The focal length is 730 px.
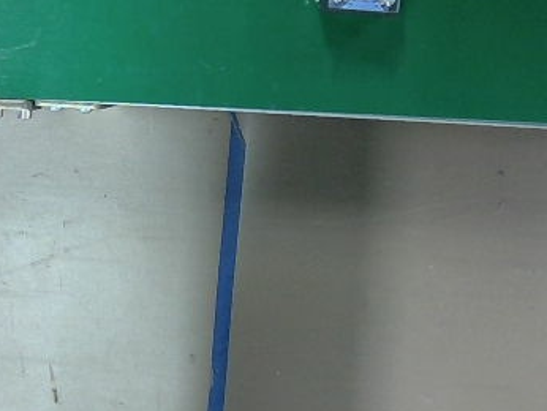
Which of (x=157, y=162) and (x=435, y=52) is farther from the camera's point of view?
(x=157, y=162)

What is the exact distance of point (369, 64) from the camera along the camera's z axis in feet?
1.214

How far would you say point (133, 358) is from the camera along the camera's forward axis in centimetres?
45.7

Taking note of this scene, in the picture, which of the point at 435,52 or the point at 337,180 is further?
the point at 337,180

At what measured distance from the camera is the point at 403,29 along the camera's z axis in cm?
37.0

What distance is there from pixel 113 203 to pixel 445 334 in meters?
0.223

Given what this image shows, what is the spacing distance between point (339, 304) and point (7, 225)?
0.211 m

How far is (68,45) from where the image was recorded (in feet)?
1.159

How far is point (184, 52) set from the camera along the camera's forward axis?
360 millimetres

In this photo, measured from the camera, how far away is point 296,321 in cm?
46.4

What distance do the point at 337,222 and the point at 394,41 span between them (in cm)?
12.7

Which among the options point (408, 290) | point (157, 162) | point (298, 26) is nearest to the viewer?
point (298, 26)

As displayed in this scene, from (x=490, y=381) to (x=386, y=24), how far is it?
24.5 cm

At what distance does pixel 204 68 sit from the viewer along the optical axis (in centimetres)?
36.2

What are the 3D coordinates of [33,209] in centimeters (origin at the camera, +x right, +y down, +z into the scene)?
(-14.6, 0.2, 43.5)

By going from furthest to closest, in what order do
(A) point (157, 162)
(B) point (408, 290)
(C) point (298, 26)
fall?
(B) point (408, 290) → (A) point (157, 162) → (C) point (298, 26)

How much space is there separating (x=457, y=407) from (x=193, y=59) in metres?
0.282

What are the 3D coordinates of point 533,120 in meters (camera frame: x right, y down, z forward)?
(0.130, -0.043, 0.384)

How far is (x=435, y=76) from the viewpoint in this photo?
375 mm

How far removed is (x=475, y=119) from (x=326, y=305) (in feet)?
0.496

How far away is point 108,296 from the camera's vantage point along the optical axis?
449mm

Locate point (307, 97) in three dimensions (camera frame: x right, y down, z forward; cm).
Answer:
(1.7, -5.4, 36.9)

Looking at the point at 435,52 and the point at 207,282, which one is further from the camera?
the point at 207,282
